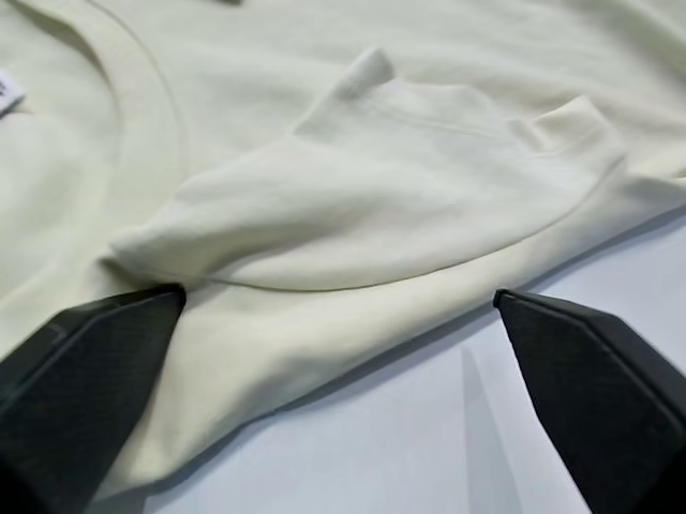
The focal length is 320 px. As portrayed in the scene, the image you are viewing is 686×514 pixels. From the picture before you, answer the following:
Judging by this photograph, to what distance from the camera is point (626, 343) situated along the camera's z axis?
0.059 meters

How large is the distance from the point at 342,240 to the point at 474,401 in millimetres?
73

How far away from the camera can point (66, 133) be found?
0.112 metres

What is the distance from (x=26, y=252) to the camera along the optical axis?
9.4 centimetres

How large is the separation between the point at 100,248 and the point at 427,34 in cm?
16.9

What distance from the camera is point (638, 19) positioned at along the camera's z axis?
0.191 meters

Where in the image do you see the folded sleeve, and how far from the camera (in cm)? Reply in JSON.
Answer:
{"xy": [386, 203], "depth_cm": 10.6}

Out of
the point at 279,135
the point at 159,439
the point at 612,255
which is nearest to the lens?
the point at 159,439

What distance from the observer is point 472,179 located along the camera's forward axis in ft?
0.398

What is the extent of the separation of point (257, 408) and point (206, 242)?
0.047 meters

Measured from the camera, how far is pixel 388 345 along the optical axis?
0.100 meters

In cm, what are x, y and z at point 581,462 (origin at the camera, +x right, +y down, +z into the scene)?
(4.8, 3.8, 6.6)

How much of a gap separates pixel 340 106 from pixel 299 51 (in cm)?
5.0

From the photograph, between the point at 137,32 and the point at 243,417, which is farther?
the point at 137,32

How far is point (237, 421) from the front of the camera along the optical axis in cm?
8.6

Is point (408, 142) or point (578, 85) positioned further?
point (578, 85)

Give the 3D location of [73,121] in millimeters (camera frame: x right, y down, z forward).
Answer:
(-96, -55, 115)

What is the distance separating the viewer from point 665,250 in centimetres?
15.3
